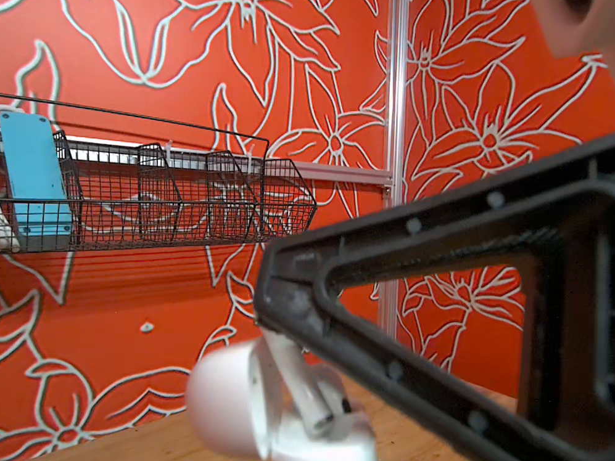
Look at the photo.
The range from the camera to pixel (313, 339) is 7.9 centimeters.
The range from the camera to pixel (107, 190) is 62.2 centimeters.
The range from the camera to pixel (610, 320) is 6.5 centimeters.
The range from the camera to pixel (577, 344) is 7.0 centimeters.
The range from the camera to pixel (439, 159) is 94.0 centimeters.
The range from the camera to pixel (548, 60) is 75.9 centimeters.
